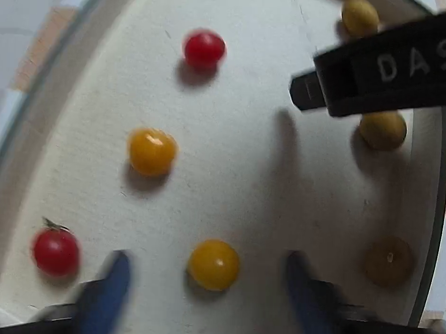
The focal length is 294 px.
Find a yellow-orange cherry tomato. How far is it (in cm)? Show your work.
Pixel: (213, 264)
Opposite edges: (190, 254), (237, 277)
Size in pixels = sqrt((237 - 190)^2 + (277 - 254)^2) = 52 px
Physical size: about 2.2 cm
Depth = focal length * physical size / size in pixels = 294 * 2.2 / 52 = 12.4 cm
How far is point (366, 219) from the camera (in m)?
0.142
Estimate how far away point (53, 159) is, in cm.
13.4
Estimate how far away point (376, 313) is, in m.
0.134
